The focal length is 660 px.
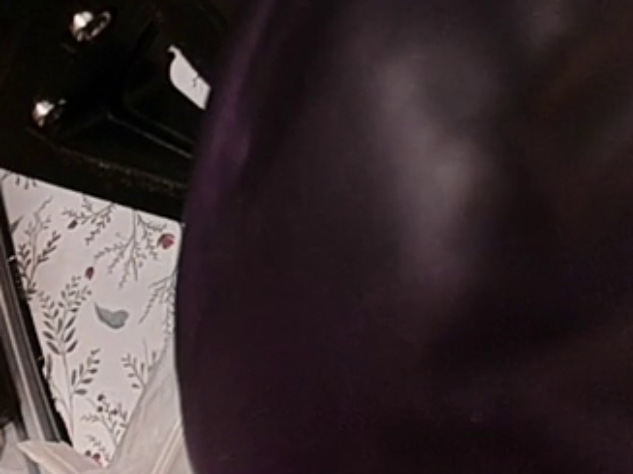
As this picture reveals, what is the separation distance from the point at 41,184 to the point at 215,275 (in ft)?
1.473

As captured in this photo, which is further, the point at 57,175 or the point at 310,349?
the point at 57,175

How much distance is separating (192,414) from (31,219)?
426 millimetres

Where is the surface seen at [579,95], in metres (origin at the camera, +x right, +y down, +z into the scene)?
(0.021, -0.011, 0.048)

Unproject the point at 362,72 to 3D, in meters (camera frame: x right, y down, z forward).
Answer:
(0.004, -0.014, 0.053)

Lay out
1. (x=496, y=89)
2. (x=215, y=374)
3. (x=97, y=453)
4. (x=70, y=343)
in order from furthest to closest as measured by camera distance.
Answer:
(x=70, y=343) > (x=97, y=453) > (x=215, y=374) > (x=496, y=89)

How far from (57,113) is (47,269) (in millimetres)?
347

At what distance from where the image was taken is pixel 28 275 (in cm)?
43.0

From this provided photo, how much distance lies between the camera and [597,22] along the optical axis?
0.156ft

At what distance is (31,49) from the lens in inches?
3.99

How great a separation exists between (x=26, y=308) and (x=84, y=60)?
35.5 cm

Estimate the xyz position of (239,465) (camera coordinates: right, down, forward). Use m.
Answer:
(-0.009, 0.025, 0.070)

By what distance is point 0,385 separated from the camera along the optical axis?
1.245 feet

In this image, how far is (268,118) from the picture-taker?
6.1 cm

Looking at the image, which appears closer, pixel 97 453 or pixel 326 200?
pixel 326 200

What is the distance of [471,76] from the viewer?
4.9 cm

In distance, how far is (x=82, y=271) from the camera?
1.378ft

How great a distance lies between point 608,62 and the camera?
0.158 feet

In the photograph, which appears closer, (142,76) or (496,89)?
(496,89)

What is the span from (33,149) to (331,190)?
0.081m

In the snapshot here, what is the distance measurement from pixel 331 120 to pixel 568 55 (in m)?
0.021

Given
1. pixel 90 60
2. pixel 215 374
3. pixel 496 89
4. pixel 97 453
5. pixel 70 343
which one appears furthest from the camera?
pixel 70 343

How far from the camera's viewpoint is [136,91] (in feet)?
0.419
